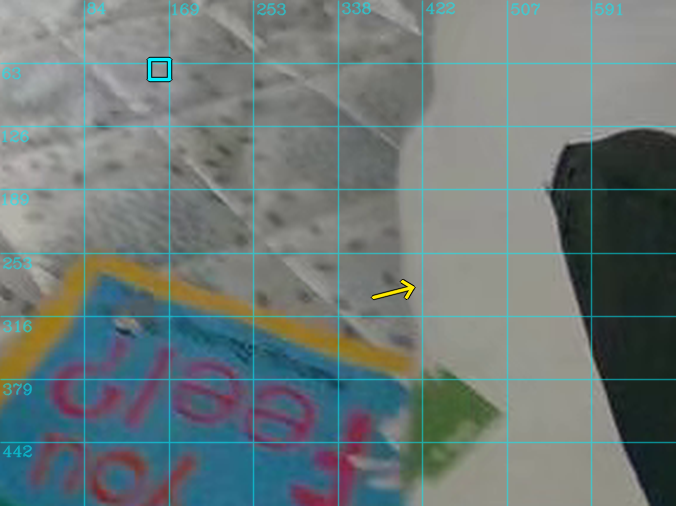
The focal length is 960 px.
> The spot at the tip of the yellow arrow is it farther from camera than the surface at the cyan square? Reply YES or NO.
NO
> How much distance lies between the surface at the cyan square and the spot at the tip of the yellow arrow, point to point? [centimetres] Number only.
26.0
